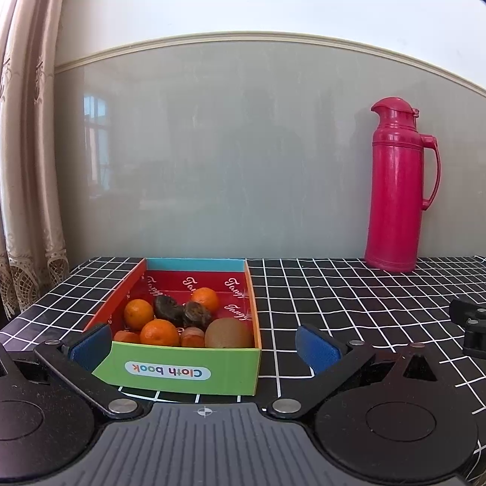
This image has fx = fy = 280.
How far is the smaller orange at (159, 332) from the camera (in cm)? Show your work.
Actual size ≈ 4.0 cm
Opposite edges: (140, 331), (178, 333)
Size in the image = √((178 − 140)² + (333 − 331)²) = 38 px
Distance from the camera = focal length × actual size ÷ size in the image = 280 × 4.0 ÷ 38 = 29.5 cm
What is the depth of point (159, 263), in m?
0.460
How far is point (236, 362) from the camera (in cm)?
22.5
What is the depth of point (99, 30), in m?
0.541
